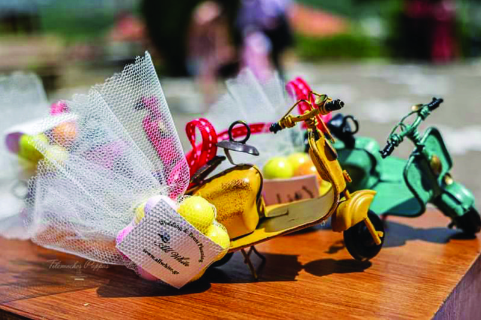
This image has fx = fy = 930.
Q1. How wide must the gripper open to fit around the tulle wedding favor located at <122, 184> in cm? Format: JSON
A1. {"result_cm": 8.8}

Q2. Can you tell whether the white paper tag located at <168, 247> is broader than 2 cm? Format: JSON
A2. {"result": true}

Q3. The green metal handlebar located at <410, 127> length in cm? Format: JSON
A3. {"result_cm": 4.5}

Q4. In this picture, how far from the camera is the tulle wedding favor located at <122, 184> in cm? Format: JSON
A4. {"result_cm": 46.8}

